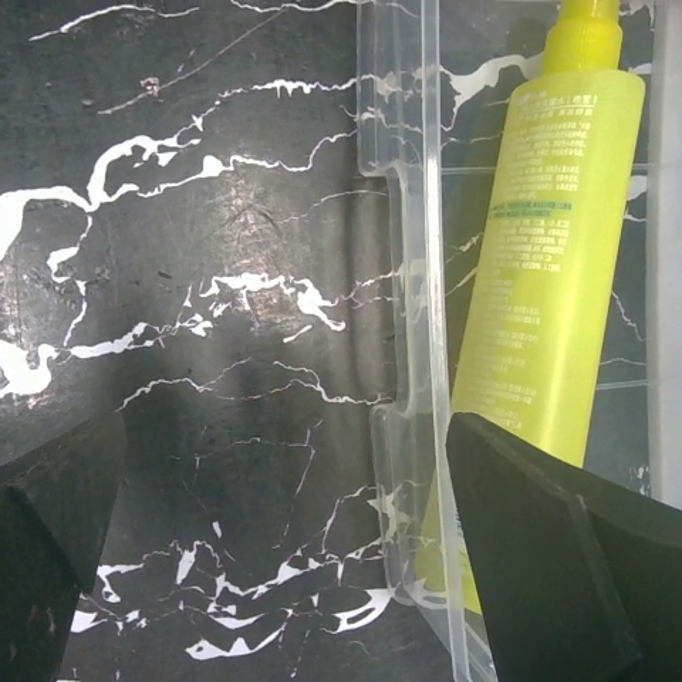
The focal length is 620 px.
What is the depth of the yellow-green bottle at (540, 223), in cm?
18.6
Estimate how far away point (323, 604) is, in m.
0.227
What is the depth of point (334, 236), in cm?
21.7
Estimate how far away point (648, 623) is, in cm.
6.6
